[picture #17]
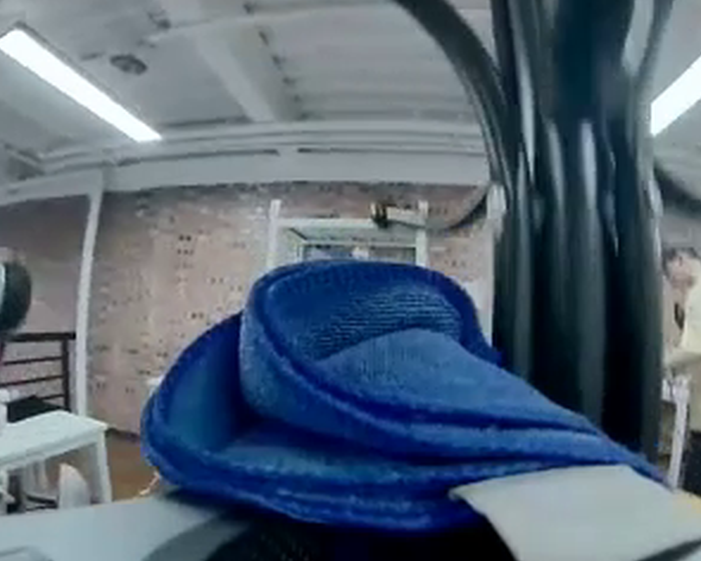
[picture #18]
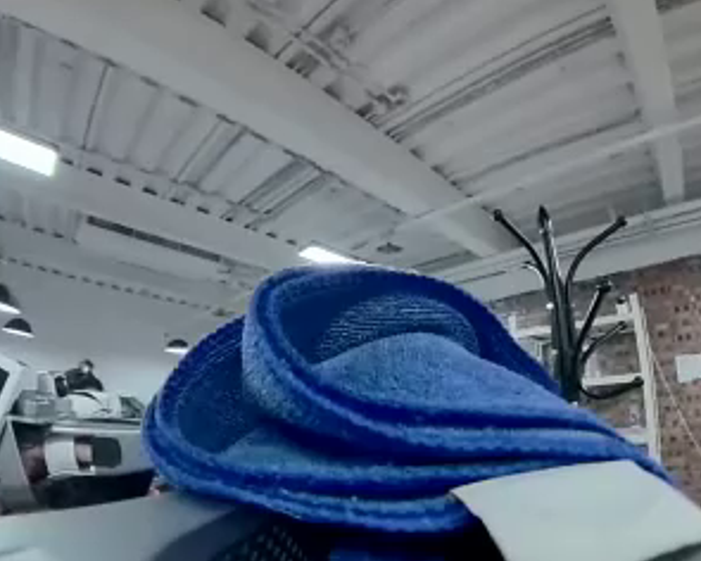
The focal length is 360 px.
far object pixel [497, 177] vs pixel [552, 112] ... pixel [497, 177]
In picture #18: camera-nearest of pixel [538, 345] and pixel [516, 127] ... pixel [516, 127]
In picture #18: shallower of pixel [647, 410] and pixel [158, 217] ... pixel [647, 410]
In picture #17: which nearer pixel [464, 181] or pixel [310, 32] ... pixel [310, 32]
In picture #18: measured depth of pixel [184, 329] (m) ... 6.19
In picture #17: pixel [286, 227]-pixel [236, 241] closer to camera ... pixel [286, 227]
